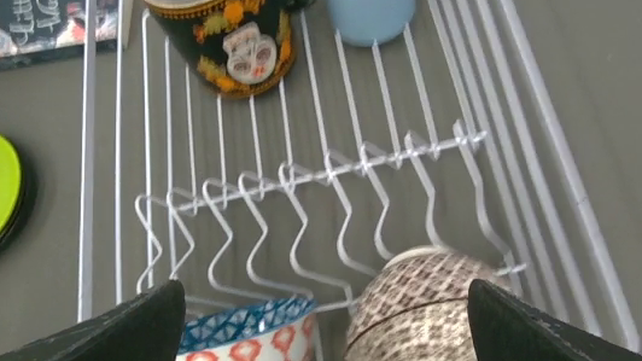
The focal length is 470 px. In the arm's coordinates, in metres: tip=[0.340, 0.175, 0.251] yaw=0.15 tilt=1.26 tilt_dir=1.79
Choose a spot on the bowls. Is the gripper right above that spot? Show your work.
Bowls: at (243, 354)
Where the gripper would land: (368, 341)
Gap right in the picture ≈ -0.067 m
Gap up in the picture ≈ -0.006 m
Picture right, in the arm's axes = (cos(yaw), sin(yaw)) = (cos(0.15), sin(0.15)) = (0.989, 0.149)
Picture up, in the arm's axes = (-sin(yaw), cos(yaw)) = (-0.149, 0.989)
Move = gap right · picture right + gap up · picture up = -0.067 · (0.989, 0.149) + (-0.006) · (-0.149, 0.989) = (-0.065, -0.016) m
New position = tip + move = (0.340, 0.175) + (-0.065, -0.016) = (0.275, 0.159) m
Distance to move = √((-0.065)² + (-0.016)²) = 0.067 m
Lined up (within 0.02 m)? 0.067 ≥ 0.02, so no
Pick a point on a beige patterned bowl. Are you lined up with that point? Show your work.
Beige patterned bowl: at (429, 318)
Where the gripper would land: (368, 341)
Gap right in the picture ≈ 0.033 m
Gap up in the picture ≈ 0.010 m
Picture right, in the arm's axes = (cos(yaw), sin(yaw)) = (cos(0.15), sin(0.15)) = (0.989, 0.149)
Picture up, in the arm's axes = (-sin(yaw), cos(yaw)) = (-0.149, 0.989)
Move = gap right · picture right + gap up · picture up = 0.033 · (0.989, 0.149) + 0.010 · (-0.149, 0.989) = (0.031, 0.015) m
New position = tip + move = (0.340, 0.175) + (0.031, 0.015) = (0.371, 0.190) m
Distance to move = √(0.031² + 0.015²) = 0.034 m
Lined up (within 0.02 m)? 0.034 ≥ 0.02, so no
